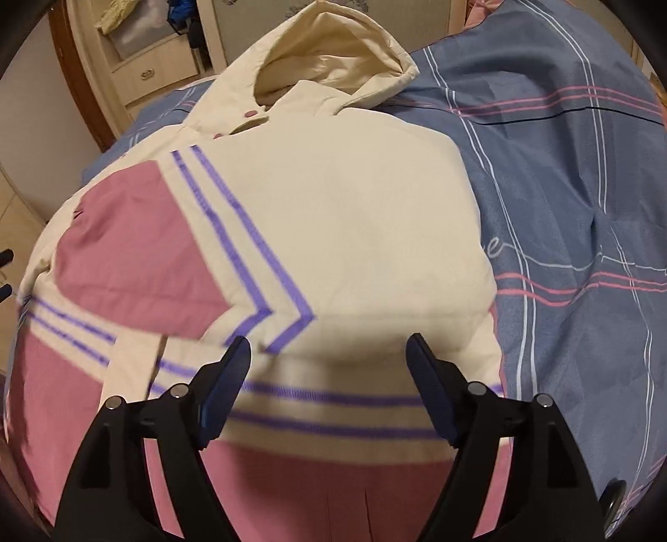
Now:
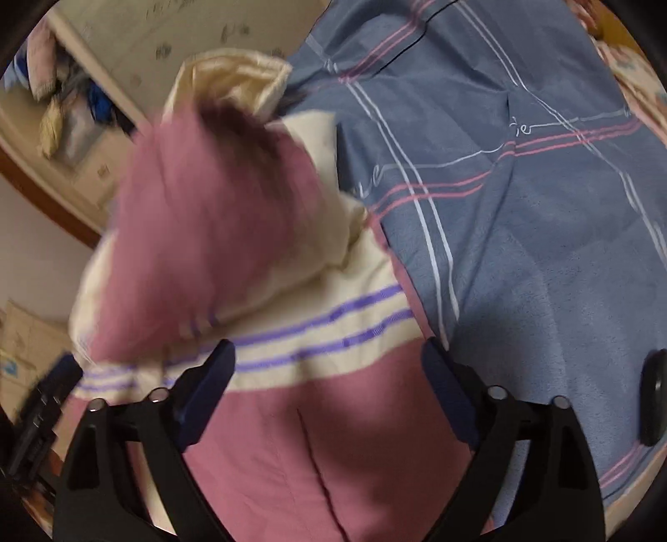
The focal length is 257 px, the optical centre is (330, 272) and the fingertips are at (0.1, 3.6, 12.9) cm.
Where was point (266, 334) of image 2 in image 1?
[338, 393]
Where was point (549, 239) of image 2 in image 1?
[594, 373]
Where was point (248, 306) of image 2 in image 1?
[332, 351]
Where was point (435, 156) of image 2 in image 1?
[537, 250]
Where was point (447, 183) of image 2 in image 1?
[544, 286]
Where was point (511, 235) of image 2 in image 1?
[574, 360]
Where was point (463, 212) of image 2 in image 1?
[550, 323]
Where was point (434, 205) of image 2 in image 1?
[535, 308]
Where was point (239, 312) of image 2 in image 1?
[312, 351]
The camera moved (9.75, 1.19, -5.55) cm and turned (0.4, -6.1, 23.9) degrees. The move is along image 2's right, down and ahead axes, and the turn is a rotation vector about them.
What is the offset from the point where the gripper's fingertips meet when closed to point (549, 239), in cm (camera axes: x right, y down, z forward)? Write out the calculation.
Same point in image 1: (594, 373)
Lens distortion: too large to triangulate
Depth by eye ≈ 15.4 cm
Right of the camera ≈ 18.2 cm
Down from the camera ≈ -2.7 cm
From the fingertips = (right, down, depth) - fingertips = (18.2, -2.7, 15.4) - (0.1, 3.6, 12.9) = (18.1, -6.3, 2.5) cm
Between the fingers? no
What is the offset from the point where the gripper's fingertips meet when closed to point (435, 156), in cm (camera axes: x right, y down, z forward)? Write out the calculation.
Same point in image 1: (537, 250)
Lens distortion: too large to triangulate
Depth by eye ≈ 23.3 cm
Right of the camera ≈ 11.0 cm
Down from the camera ≈ -12.2 cm
From the fingertips = (right, down, depth) - fingertips = (11.0, -12.2, 23.3) - (0.1, 3.6, 12.9) = (10.9, -15.8, 10.4) cm
Between the fingers? no
